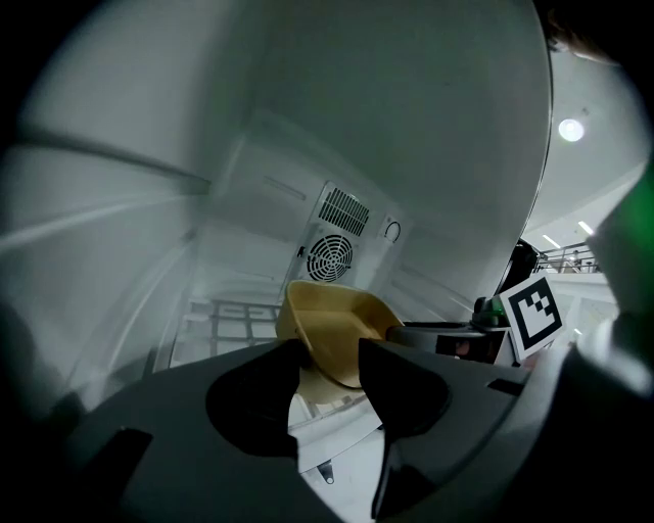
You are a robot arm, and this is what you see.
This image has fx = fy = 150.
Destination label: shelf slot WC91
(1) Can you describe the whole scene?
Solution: A gripper with two dark fingers holds a tan container in front of the white interior of what looks like an open fridge. A vent with a round grille is on the back wall and a wire rack is below it. To the right, a black-and-white square marker and a bright room with ceiling lights can be seen.
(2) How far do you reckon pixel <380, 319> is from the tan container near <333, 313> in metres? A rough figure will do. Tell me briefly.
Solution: Straight-line distance, pixel <380, 319> to the tan container near <333, 313>: 0.06 meters.
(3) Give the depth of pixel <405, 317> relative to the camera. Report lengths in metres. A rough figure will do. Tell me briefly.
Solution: The z-distance from the camera to pixel <405, 317> is 0.30 meters.
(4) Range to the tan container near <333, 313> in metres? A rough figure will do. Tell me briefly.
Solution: From where the picture was taken, the tan container near <333, 313> is about 0.16 meters away.
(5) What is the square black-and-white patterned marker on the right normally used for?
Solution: Helping cameras track position
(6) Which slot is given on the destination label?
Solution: The destination label gives shelf slot WC91.
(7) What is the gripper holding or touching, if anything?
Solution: A tan plastic container
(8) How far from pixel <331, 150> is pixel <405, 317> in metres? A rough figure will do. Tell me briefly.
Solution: distance from pixel <405, 317> to pixel <331, 150> is roughly 0.33 meters
